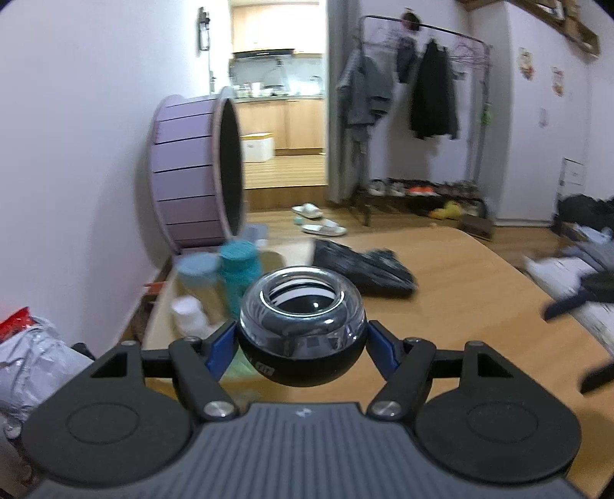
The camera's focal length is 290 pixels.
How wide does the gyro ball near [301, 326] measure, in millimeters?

60 millimeters.

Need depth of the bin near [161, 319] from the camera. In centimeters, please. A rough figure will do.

26 centimeters.

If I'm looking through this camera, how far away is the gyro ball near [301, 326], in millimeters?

118 millimeters.

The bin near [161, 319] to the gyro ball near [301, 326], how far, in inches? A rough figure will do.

8 inches.

